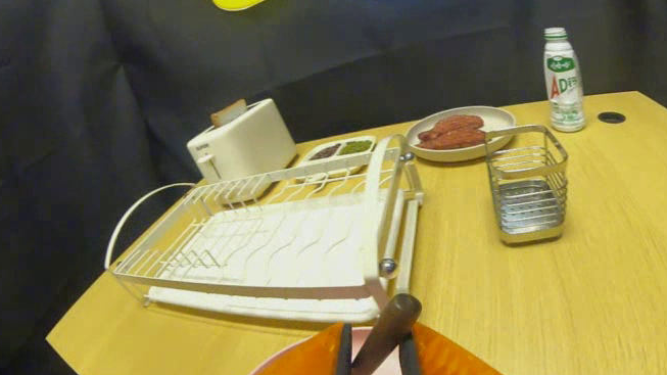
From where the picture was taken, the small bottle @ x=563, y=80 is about 15.5 inches away.
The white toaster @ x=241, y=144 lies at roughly 22.9 inches from the camera.
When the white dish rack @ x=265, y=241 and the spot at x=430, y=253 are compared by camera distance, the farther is the white dish rack @ x=265, y=241.
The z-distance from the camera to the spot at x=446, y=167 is 19.2 inches.
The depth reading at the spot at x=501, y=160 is 17.3 inches.
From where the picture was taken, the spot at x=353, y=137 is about 29.8 inches away.
